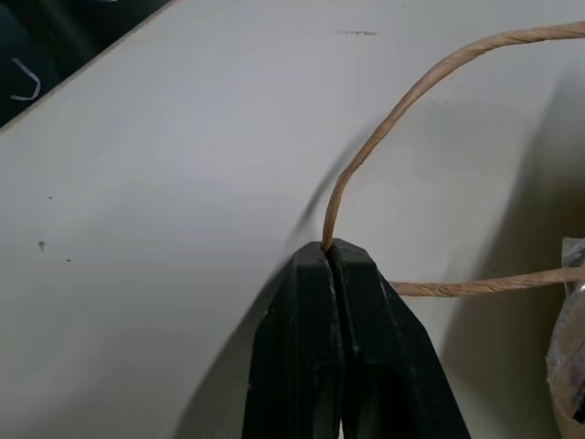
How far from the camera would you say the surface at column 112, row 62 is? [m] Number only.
0.096
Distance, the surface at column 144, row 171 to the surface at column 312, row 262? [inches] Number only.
1.9
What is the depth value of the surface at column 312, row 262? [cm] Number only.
7.9
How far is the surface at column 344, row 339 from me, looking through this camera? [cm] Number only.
6.4
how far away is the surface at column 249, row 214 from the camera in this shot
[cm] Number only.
9.9
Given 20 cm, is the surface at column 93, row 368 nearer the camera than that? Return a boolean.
true
